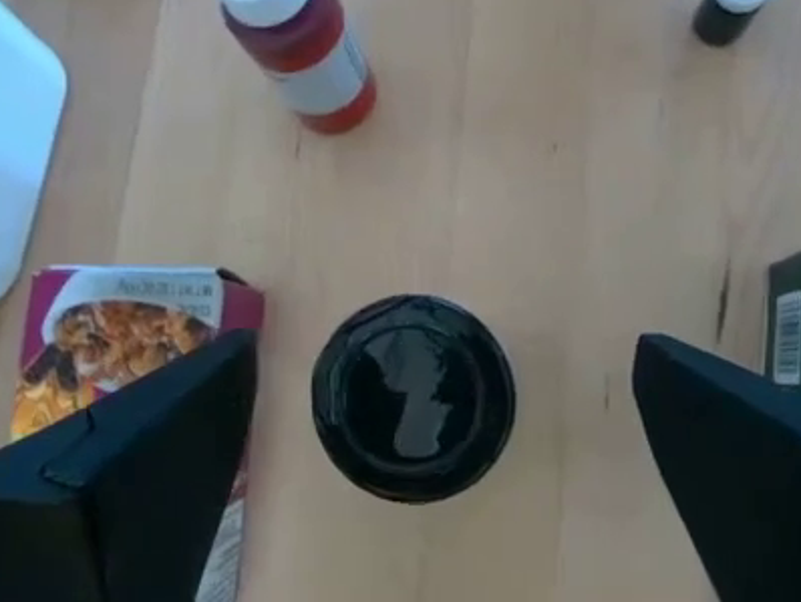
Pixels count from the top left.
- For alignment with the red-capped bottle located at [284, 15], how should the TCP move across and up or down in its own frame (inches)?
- Shift 1.5 inches to the left and 2.1 inches up.
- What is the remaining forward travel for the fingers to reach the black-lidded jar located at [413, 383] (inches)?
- 1.0 inches or so.
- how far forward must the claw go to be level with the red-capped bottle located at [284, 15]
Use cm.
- The red-capped bottle located at [284, 15]: 10.0 centimetres.
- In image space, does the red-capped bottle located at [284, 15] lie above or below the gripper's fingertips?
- The red-capped bottle located at [284, 15] appears above the gripper's fingertips in the image.
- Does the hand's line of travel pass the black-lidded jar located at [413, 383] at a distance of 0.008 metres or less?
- No
